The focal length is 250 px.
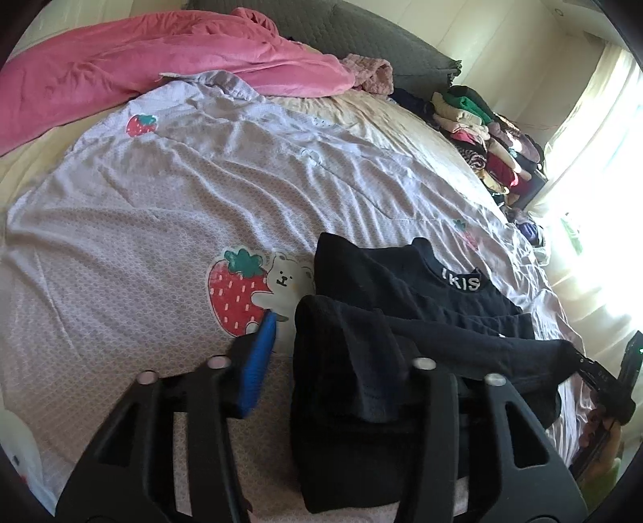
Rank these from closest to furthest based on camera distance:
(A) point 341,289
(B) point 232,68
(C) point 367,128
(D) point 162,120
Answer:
1. (A) point 341,289
2. (D) point 162,120
3. (B) point 232,68
4. (C) point 367,128

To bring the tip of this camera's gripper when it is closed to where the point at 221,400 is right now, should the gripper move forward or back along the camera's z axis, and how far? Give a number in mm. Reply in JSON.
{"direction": "back", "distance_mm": 70}

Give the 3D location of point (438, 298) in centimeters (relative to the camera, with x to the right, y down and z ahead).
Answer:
(12.8, 4.5, 24.5)

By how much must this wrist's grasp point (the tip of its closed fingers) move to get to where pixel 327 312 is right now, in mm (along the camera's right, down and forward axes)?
(4, -7, -8)

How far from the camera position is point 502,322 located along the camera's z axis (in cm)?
27.0

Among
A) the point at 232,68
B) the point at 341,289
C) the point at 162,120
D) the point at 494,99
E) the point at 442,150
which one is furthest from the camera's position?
the point at 494,99

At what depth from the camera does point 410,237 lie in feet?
1.007

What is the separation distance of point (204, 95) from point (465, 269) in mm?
566

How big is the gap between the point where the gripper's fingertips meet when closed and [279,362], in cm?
4.9

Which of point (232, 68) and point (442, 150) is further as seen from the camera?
point (442, 150)

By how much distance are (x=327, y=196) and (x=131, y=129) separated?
31.3 cm

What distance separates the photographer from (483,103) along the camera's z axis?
120.9cm

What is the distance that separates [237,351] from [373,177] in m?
0.321

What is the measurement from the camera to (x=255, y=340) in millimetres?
94

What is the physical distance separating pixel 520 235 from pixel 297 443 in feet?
2.717

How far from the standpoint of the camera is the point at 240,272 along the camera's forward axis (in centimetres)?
18.1

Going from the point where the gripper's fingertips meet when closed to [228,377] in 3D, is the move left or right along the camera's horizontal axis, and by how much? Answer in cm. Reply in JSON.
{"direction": "left", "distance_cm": 3.1}

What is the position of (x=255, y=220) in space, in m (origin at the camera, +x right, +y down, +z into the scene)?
(-0.058, -0.032, 0.215)

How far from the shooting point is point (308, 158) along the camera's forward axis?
0.307m

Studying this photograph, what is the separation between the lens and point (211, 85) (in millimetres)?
396

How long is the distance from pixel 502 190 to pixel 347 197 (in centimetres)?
176.4

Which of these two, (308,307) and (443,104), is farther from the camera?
(443,104)

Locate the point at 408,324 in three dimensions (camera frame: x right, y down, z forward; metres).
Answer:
(0.059, 0.046, 0.156)

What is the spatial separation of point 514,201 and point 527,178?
0.222 m

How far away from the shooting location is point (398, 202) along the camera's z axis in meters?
0.338

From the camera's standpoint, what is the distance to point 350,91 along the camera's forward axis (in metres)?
1.016

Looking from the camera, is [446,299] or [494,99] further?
[494,99]
